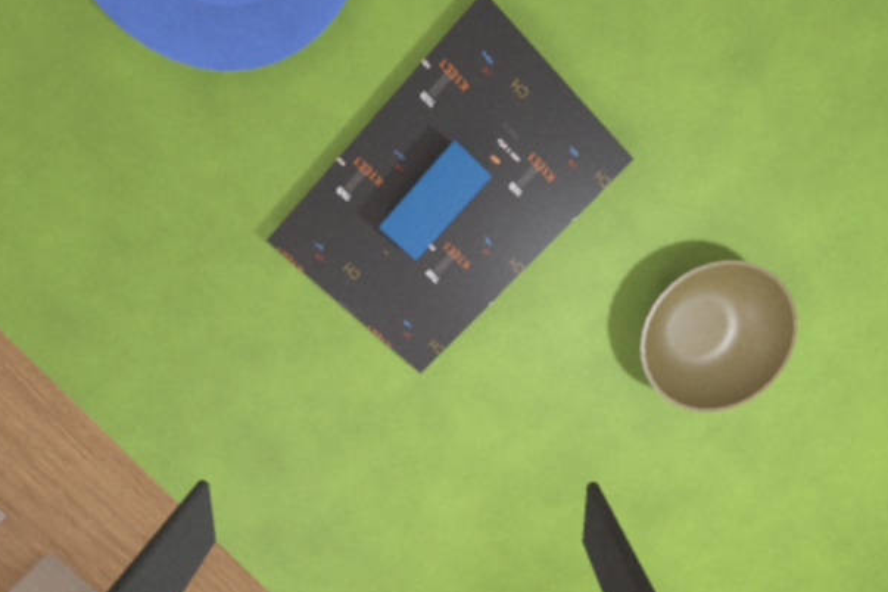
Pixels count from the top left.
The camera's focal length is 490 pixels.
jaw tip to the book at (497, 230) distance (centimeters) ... 28.0
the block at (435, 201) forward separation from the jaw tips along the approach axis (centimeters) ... 24.4
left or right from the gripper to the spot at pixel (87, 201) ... left
